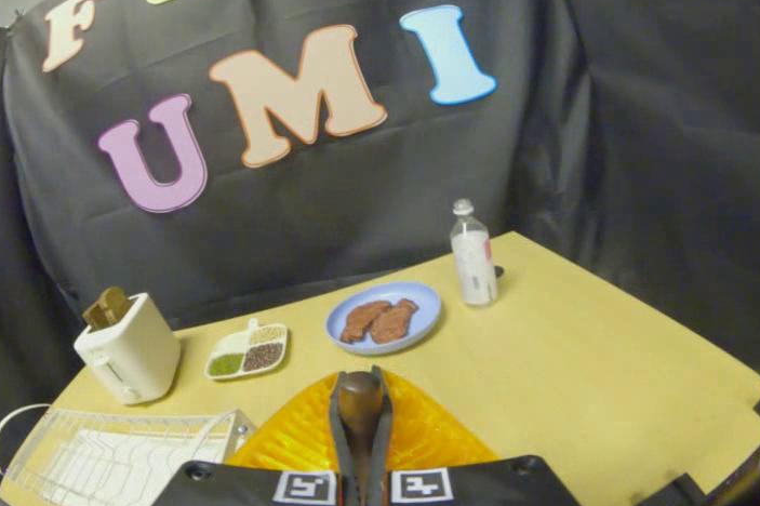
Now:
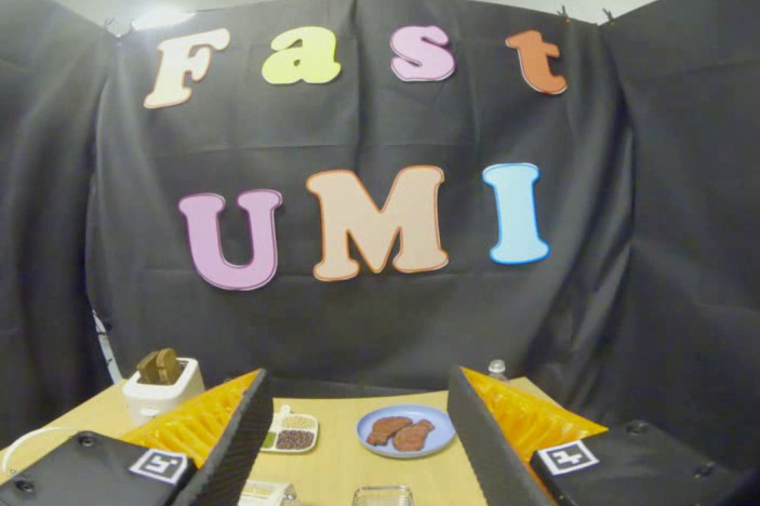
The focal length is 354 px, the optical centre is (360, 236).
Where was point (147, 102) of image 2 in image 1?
[45, 66]
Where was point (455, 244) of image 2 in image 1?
[390, 95]
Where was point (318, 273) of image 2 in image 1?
[248, 160]
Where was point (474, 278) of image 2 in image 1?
[421, 126]
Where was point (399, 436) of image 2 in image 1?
[377, 325]
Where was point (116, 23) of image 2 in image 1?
[1, 17]
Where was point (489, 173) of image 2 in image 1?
[406, 20]
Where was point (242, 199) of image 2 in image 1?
[153, 114]
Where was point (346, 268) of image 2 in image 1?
[276, 147]
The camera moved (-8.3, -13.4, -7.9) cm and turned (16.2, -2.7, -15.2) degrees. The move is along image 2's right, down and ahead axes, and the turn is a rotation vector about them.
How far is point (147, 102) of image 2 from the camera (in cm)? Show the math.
Match in image 1: (45, 66)
Lens distortion: too large to triangulate
Depth by eye ≈ 94.3 cm
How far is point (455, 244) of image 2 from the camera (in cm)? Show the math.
Match in image 1: (390, 95)
Lens distortion: too large to triangulate
Depth by eye ≈ 92.6 cm
